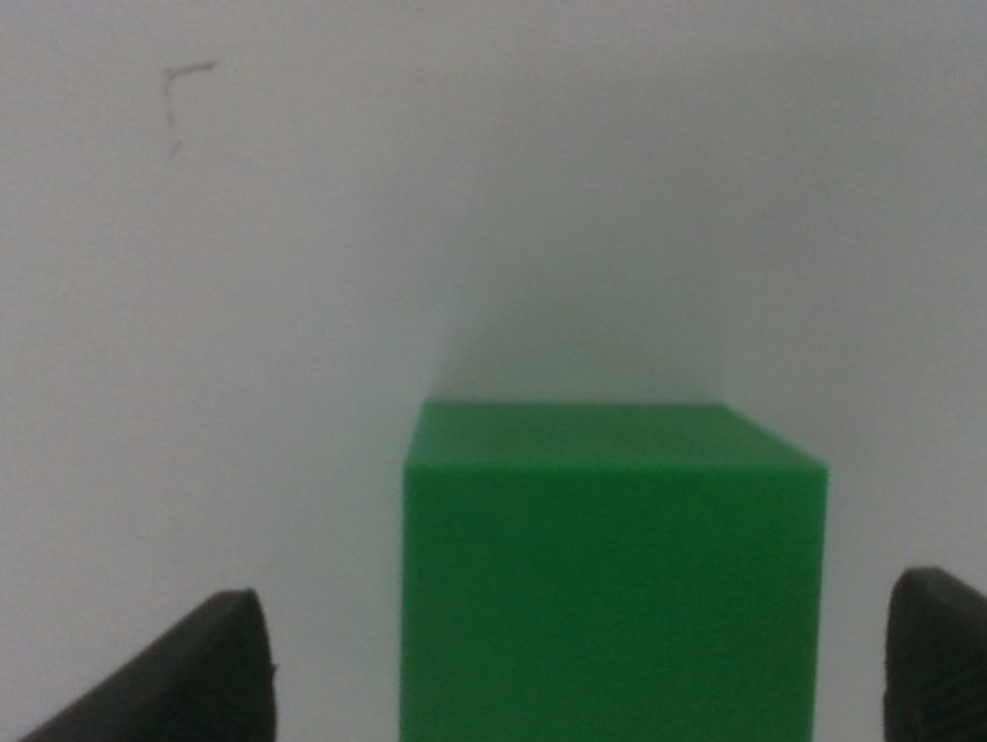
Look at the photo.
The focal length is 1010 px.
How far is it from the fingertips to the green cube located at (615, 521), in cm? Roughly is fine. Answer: approx. 2 centimeters
